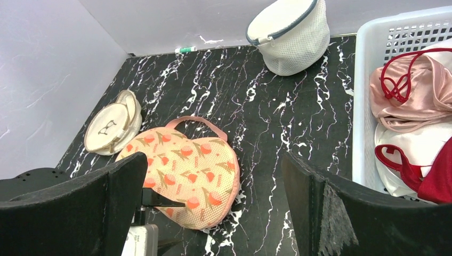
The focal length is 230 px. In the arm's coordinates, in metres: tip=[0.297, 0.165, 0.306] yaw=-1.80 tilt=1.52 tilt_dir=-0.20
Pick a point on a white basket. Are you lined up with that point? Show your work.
White basket: at (391, 36)
Where the gripper would land if lowered vertically: (288, 239)
Error right in the image ≈ 0.249 m
Error up in the image ≈ 0.299 m
Image right, in the arm's axes = (cos(yaw), sin(yaw)) = (cos(-1.80), sin(-1.80)) = (-0.227, -0.974)
Image up, in the arm's axes = (-sin(yaw), cos(yaw)) = (0.974, -0.227)
Move = error right × image right + error up × image up = 0.249 × (-0.227, -0.974) + 0.299 × (0.974, -0.227) = (0.235, -0.310) m
New position = tip + move = (0.297, 0.165) + (0.235, -0.310) = (0.532, -0.145) m
Length of the move = √(0.235² + (-0.310)²) = 0.389 m
Lined up (within 0.02 m)? 0.389 ≥ 0.02, so no
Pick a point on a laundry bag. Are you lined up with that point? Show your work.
Laundry bag: at (193, 170)
Where the gripper would land if lowered vertically: (288, 239)
Error right in the image ≈ -0.157 m
Error up in the image ≈ 0.134 m
Image right, in the arm's axes = (cos(yaw), sin(yaw)) = (cos(-1.80), sin(-1.80)) = (-0.227, -0.974)
Image up, in the arm's axes = (-sin(yaw), cos(yaw)) = (0.974, -0.227)
Move = error right × image right + error up × image up = -0.157 × (-0.227, -0.974) + 0.134 × (0.974, -0.227) = (0.166, 0.122) m
New position = tip + move = (0.297, 0.165) + (0.166, 0.122) = (0.463, 0.287) m
Length of the move = √(0.166² + 0.122²) = 0.206 m
Lined up (within 0.02 m)? 0.206 ≥ 0.02, so no
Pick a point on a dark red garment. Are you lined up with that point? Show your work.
Dark red garment: at (434, 188)
Where the gripper would land if lowered vertically: (288, 239)
Error right in the image ≈ 0.193 m
Error up in the image ≈ 0.031 m
Image right, in the arm's axes = (cos(yaw), sin(yaw)) = (cos(-1.80), sin(-1.80)) = (-0.227, -0.974)
Image up, in the arm's axes = (-sin(yaw), cos(yaw)) = (0.974, -0.227)
Move = error right × image right + error up × image up = 0.193 × (-0.227, -0.974) + 0.031 × (0.974, -0.227) = (-0.014, -0.195) m
New position = tip + move = (0.297, 0.165) + (-0.014, -0.195) = (0.283, -0.030) m
Length of the move = √((-0.014)² + (-0.195)²) = 0.196 m
Lined up (within 0.02 m)? 0.196 ≥ 0.02, so no
